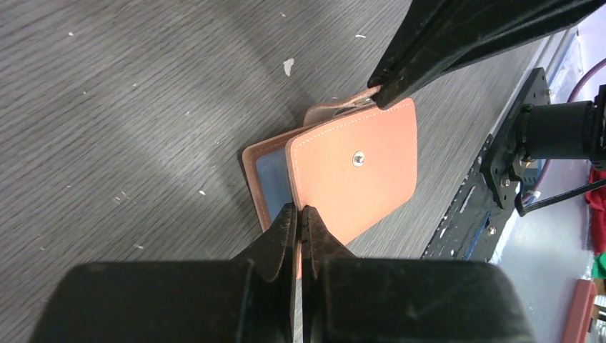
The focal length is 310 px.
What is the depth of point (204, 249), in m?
0.15
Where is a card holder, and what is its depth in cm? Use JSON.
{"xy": [335, 166], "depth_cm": 15.2}
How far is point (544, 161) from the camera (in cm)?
42.8
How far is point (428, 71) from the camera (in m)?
0.11
